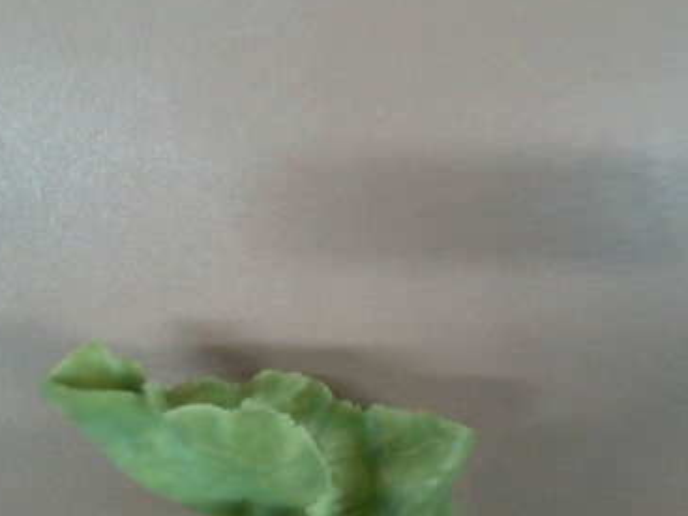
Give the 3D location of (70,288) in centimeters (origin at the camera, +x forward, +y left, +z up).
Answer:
(21.5, 8.0, -0.9)

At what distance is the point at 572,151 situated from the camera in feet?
0.71

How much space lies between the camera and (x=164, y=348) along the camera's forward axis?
0.22 metres

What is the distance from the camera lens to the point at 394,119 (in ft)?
0.70

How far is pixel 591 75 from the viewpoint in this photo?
0.21m

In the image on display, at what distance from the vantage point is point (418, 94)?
0.21 m

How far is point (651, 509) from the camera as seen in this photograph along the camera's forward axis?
0.749ft

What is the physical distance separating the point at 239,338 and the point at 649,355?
12.8 centimetres

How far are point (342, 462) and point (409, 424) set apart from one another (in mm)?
19

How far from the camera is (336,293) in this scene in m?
0.22

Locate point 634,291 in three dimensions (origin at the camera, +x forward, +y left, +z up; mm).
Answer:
(221, -90, -10)

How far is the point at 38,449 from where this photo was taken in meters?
0.22

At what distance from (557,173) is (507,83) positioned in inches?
1.19

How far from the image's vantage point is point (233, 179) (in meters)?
0.21

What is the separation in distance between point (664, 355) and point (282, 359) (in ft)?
0.39

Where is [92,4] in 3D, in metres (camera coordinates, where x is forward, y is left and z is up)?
(0.207, 0.069, 0.069)

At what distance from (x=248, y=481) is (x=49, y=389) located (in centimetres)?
4.7

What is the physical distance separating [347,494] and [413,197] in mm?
92
